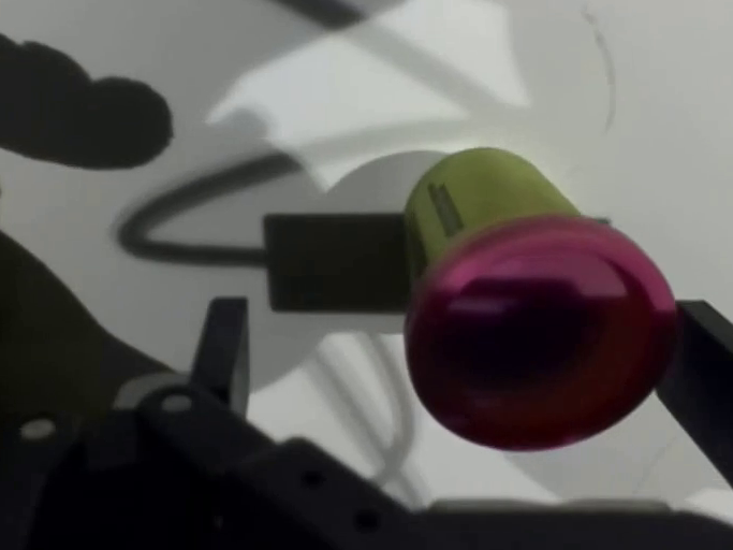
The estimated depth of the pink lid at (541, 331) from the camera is 0.149 m.
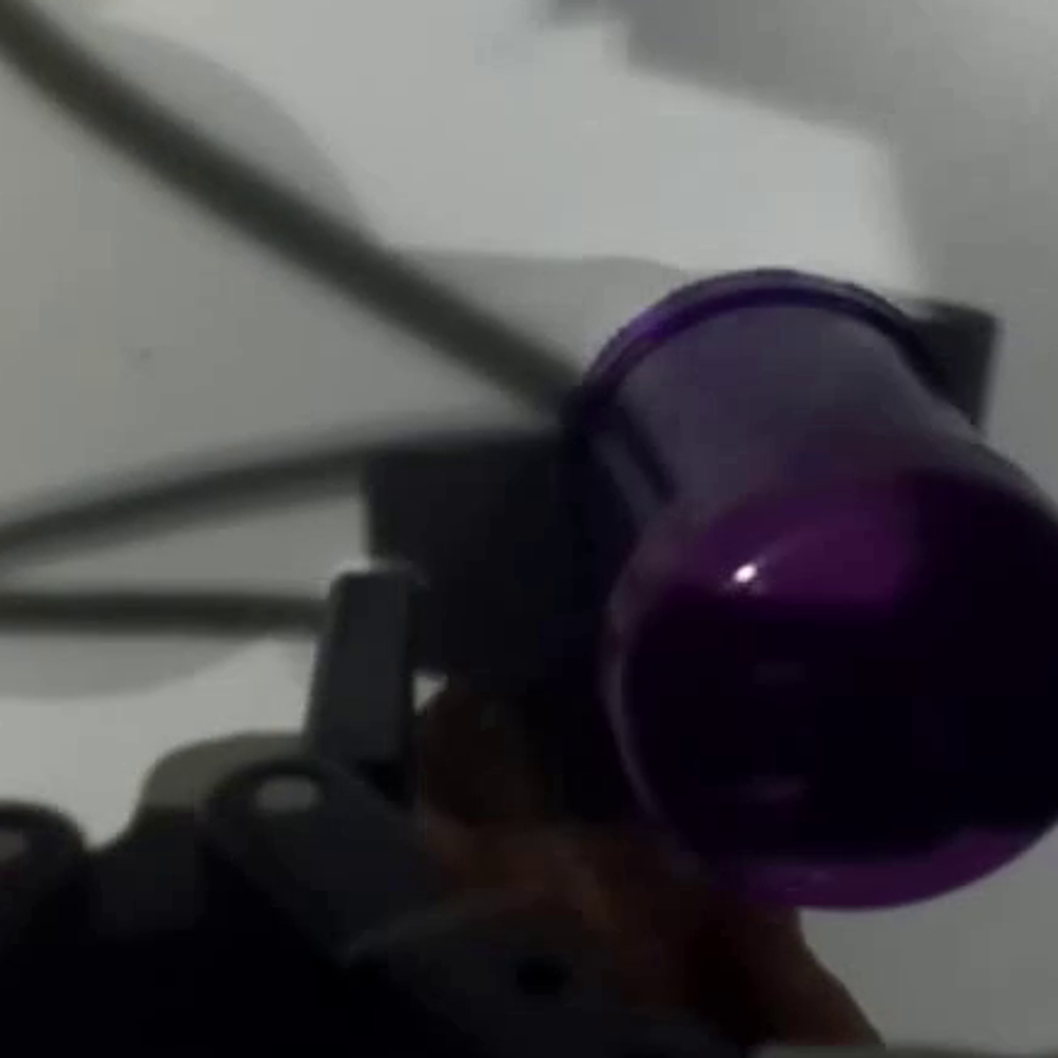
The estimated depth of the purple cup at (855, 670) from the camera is 0.155 m.
